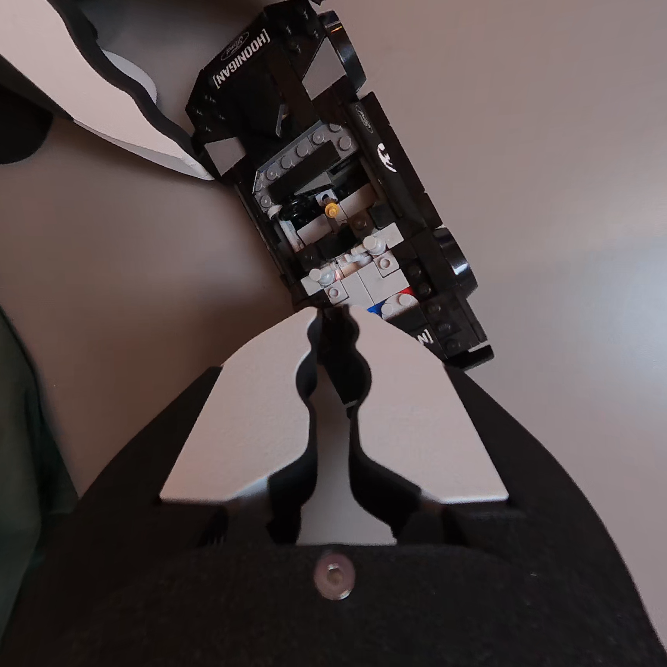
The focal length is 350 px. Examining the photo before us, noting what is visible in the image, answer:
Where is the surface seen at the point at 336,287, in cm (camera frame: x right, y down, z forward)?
(0.1, -1.9, 14.5)

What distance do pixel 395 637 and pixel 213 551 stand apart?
0.092 ft

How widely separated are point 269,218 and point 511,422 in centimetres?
12.2

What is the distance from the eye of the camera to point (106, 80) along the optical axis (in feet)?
0.428

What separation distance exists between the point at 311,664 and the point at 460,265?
0.122 metres

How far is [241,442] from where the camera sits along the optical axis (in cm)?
7.4

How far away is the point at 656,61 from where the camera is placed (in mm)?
123

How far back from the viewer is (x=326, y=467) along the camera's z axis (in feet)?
0.627

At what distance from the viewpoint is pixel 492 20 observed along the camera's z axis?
135mm

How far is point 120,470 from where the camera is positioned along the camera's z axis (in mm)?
68

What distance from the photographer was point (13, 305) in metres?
0.241

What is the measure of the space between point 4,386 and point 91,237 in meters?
0.111

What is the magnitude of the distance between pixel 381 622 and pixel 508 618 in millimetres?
17

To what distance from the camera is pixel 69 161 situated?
206mm

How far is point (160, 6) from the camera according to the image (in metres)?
0.173

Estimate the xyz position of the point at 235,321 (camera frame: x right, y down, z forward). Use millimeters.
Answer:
(-55, -6, 193)

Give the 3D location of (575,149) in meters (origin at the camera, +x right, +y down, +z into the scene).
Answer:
(0.094, -0.072, 0.135)
